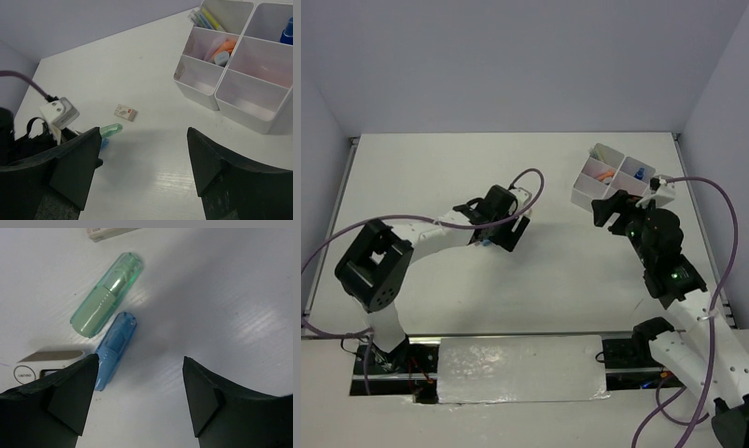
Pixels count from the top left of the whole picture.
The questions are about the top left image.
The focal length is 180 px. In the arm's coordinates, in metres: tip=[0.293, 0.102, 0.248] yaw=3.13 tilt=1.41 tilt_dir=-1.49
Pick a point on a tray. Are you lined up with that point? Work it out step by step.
Tray: pixel (214, 94)
Going straight down, the gripper lands at: (205, 174)
Gap right in the picture ≈ 0.048 m
Gap up in the picture ≈ 0.115 m
Picture right, in the arm's axes = (cos(yaw), sin(yaw)) = (cos(3.13), sin(3.13)) = (-1.000, 0.012)
Picture up, in the arm's axes = (-sin(yaw), cos(yaw)) = (-0.012, -1.000)
Move = gap right · picture right + gap up · picture up = 0.048 · (-1.000, 0.012) + 0.115 · (-0.012, -1.000) = (-0.049, -0.114) m
Target = tip + move = (0.293, 0.102) + (-0.049, -0.114) = (0.244, -0.012) m
Length of the move = √((-0.049)² + (-0.114)²) = 0.124 m
Lined up (within 0.02 m)? 0.124 ≥ 0.02, so no
